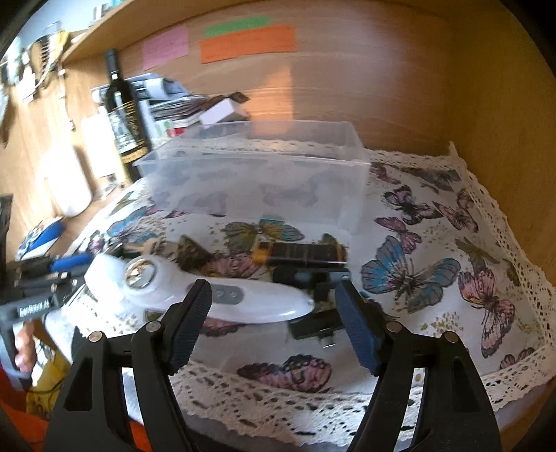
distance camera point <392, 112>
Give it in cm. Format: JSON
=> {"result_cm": 32.6}
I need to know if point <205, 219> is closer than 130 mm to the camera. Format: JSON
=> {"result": false}
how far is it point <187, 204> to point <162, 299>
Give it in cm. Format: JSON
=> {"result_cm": 13.8}
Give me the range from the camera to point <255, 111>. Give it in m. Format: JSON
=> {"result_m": 0.401}
